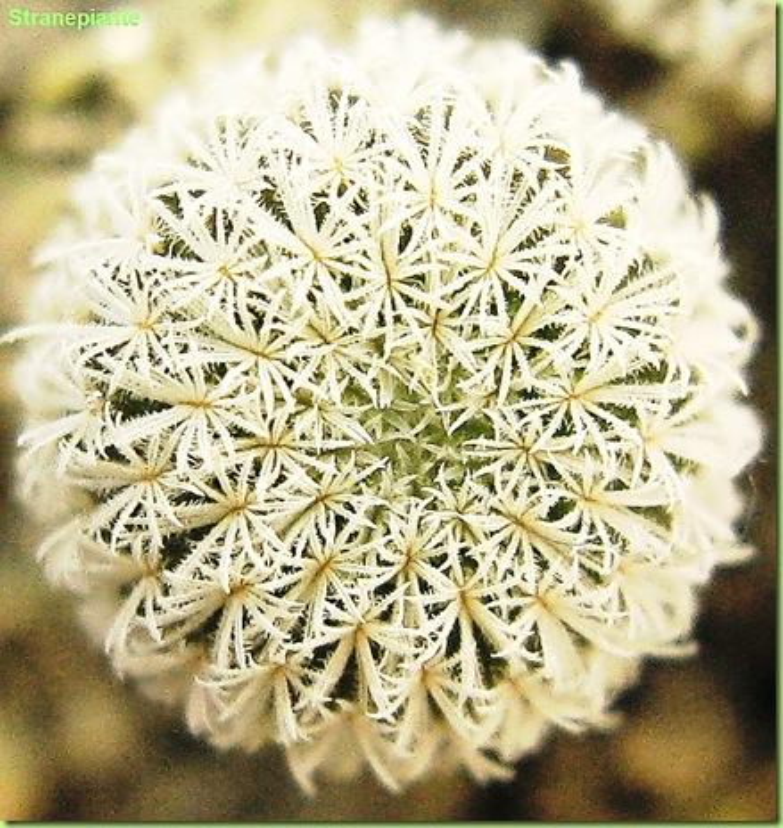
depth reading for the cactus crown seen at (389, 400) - 3.2 in
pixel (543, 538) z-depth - 3.2 in
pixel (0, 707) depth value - 4.0 in
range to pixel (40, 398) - 3.4 in
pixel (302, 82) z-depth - 3.4 in
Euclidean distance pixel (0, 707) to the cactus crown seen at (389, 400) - 1.2 in
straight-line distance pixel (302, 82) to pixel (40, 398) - 0.7 in
